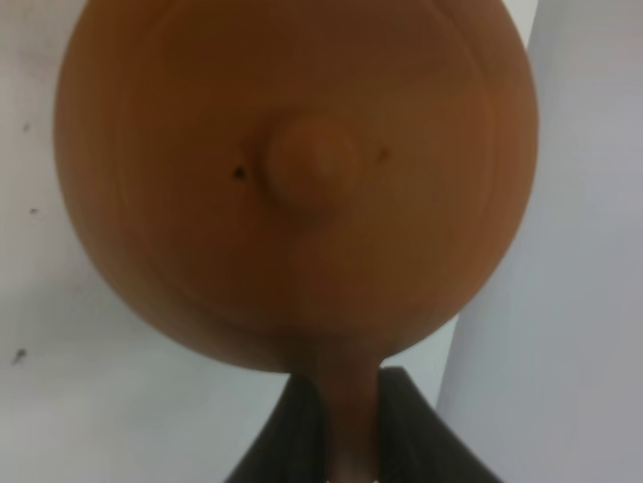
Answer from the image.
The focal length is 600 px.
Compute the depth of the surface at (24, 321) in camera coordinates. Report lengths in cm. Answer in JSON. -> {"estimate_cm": 14.5}
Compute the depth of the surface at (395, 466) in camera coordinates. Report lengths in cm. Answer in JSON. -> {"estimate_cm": 9.2}
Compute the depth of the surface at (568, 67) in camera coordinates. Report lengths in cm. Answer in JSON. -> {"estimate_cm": 39.4}
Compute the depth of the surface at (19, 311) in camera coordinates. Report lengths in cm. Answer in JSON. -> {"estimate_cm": 14.3}
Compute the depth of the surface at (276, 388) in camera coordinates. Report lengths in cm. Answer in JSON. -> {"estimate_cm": 23.3}
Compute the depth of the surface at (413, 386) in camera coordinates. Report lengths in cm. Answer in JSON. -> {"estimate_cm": 10.4}
